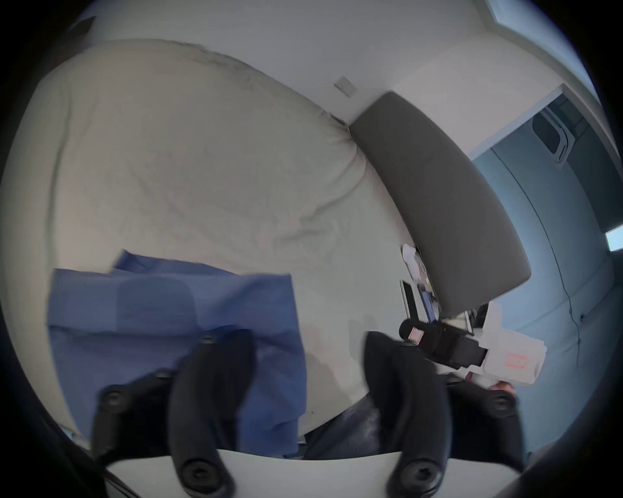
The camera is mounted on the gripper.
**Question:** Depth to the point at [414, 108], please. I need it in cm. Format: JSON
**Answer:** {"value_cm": 84.5}

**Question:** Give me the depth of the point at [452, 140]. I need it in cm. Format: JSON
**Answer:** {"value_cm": 70.2}

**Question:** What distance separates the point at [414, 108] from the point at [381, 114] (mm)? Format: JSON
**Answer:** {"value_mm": 259}

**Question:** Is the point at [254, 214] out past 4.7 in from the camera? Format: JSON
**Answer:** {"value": true}

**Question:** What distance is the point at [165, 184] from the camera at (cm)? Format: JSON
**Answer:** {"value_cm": 19.2}

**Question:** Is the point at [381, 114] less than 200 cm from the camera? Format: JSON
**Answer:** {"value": true}

